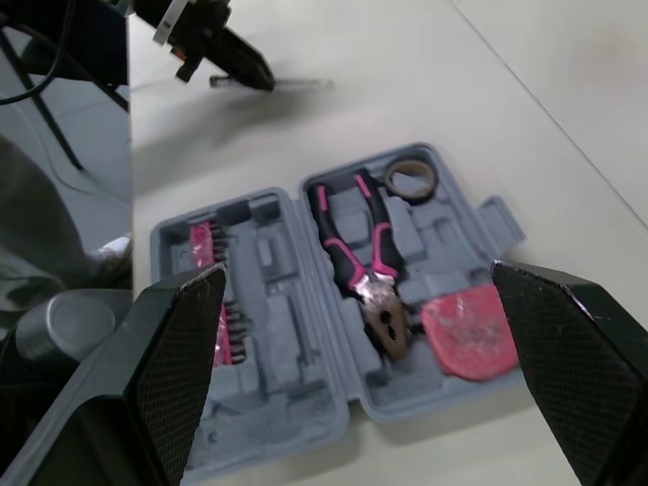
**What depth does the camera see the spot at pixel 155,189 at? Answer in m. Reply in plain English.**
Approximately 0.379m.

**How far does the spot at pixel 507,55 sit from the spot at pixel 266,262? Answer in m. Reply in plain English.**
Straight line: 0.322m.

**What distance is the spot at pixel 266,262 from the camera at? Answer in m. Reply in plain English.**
Roughly 0.309m from the viewpoint.

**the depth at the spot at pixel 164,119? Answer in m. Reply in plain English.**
0.427m or so.

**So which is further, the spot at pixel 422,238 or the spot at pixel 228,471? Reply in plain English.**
The spot at pixel 422,238 lies farther out.

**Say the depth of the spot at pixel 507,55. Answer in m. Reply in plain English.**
Somewhere near 0.398m.

